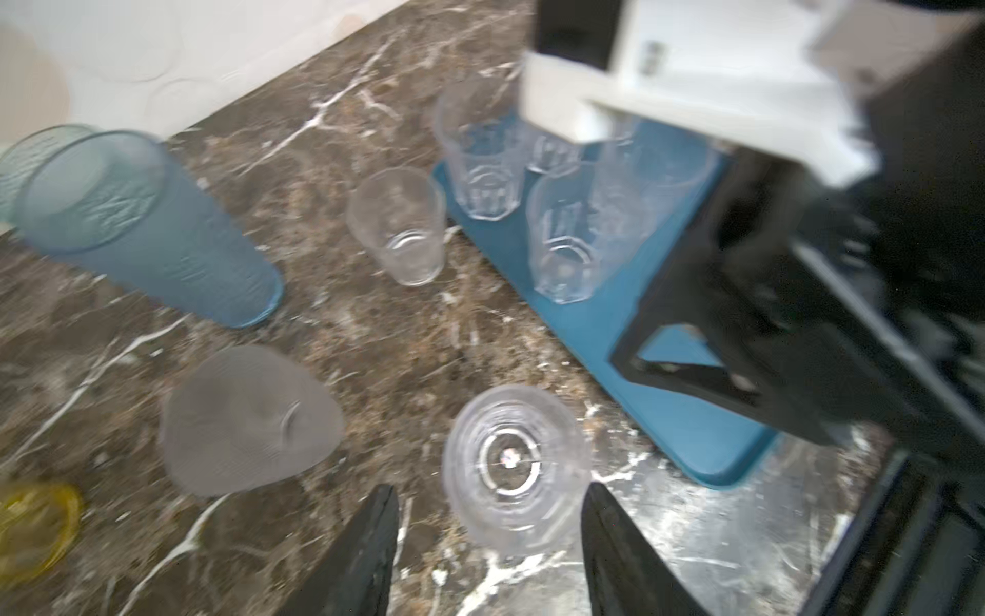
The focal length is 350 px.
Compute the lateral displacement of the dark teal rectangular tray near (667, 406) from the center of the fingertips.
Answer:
Taken left-right from the claw, the dark teal rectangular tray near (667, 406) is located 149 millimetres right.
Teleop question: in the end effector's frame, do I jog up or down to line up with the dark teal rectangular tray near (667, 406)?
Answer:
To aim directly at the dark teal rectangular tray near (667, 406), the end effector must shift, in its own frame, down.
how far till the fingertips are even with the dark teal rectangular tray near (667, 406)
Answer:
The fingertips would draw level with the dark teal rectangular tray near (667, 406) after a forward move of 159 millimetres.
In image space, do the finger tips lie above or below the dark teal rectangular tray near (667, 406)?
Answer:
In the photo, the finger tips are below the dark teal rectangular tray near (667, 406).
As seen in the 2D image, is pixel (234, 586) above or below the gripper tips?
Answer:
Pixel (234, 586) appears below the gripper tips in the 2D image.
